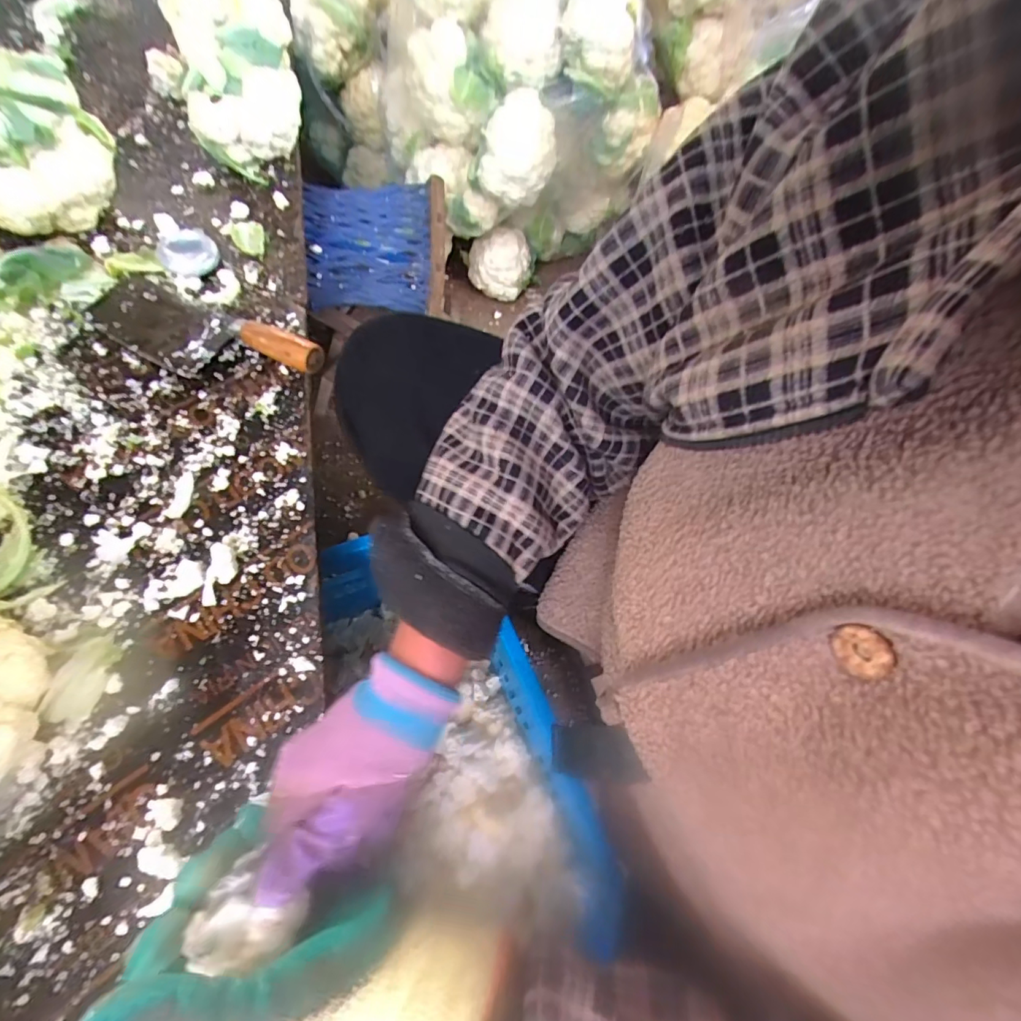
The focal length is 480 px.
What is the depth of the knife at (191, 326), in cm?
51.8
